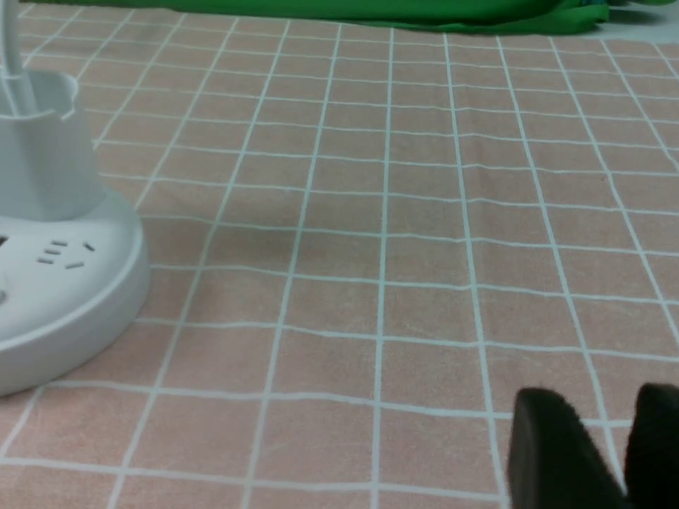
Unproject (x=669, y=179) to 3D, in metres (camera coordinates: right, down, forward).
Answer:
(0.220, -0.050, 0.423)

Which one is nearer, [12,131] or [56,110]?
[12,131]

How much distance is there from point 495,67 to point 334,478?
0.417 metres

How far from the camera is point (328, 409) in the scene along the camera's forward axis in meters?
0.275

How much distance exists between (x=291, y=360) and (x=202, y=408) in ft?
0.147

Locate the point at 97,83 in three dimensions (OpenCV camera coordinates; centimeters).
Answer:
(-18.7, -13.2, 50.8)

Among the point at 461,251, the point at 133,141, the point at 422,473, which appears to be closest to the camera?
the point at 422,473

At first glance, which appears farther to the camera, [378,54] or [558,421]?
[378,54]

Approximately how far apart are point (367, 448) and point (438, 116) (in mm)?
294

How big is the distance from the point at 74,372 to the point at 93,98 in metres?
0.270

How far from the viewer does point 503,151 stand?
17.57 inches

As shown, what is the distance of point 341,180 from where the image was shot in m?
0.412

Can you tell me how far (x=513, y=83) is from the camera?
532 mm

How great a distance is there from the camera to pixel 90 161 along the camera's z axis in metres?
0.319

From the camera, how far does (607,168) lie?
431 mm

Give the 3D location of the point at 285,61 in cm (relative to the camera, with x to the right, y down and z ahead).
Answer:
(-4.6, -16.3, 54.9)

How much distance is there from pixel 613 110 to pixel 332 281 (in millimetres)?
298

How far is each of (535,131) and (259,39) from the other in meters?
0.267

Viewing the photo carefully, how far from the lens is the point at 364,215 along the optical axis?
0.384m

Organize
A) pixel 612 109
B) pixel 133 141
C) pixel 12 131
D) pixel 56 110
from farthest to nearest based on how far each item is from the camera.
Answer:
pixel 612 109 → pixel 133 141 → pixel 56 110 → pixel 12 131

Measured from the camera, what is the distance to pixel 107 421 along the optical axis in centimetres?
26.8

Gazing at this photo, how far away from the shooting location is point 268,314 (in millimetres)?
318

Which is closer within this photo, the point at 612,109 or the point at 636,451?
the point at 636,451
